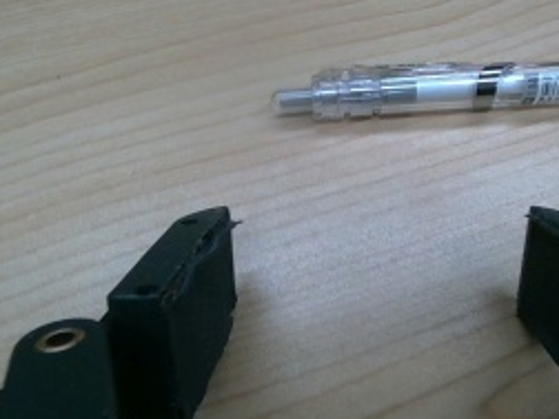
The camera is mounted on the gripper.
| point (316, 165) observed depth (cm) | 12 |
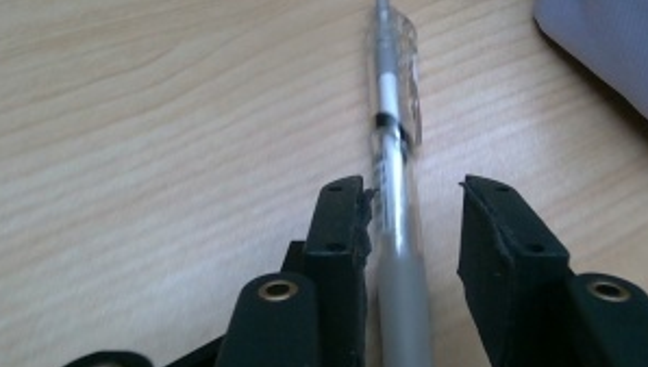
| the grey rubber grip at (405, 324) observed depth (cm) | 11 |
